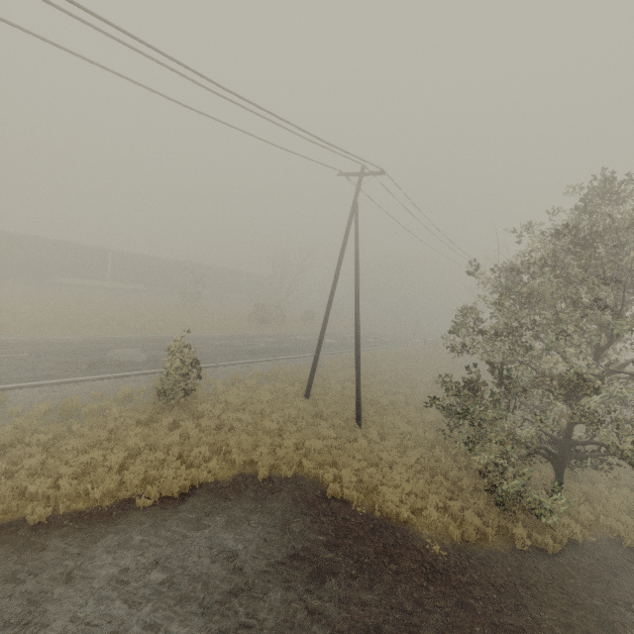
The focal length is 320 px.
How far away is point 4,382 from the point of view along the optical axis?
1282 cm

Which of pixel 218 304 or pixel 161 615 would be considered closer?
pixel 161 615

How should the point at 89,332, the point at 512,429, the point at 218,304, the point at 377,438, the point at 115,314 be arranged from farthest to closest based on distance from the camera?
1. the point at 218,304
2. the point at 115,314
3. the point at 89,332
4. the point at 377,438
5. the point at 512,429

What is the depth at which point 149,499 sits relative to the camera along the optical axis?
28.8ft

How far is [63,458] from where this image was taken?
30.2ft

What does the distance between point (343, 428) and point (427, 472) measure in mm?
4161

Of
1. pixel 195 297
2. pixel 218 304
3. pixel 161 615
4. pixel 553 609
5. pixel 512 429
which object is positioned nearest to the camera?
pixel 161 615

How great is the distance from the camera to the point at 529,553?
30.9 feet

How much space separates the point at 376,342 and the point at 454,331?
92.4ft

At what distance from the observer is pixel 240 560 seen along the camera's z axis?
7551 mm

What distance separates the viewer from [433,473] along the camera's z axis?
40.5 feet

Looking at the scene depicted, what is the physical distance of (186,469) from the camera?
1029 centimetres

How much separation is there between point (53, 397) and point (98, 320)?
511 inches

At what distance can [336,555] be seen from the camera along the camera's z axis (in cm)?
815

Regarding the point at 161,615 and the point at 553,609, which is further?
the point at 553,609

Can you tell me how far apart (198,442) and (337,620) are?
6.70 m

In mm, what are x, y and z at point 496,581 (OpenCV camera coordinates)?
(4662, 6870, 8219)

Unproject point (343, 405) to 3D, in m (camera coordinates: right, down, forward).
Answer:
(1.39, 4.71, 16.84)

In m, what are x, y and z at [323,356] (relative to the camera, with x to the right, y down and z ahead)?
(0.56, 3.40, 27.58)

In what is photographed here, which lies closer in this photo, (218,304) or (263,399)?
(263,399)
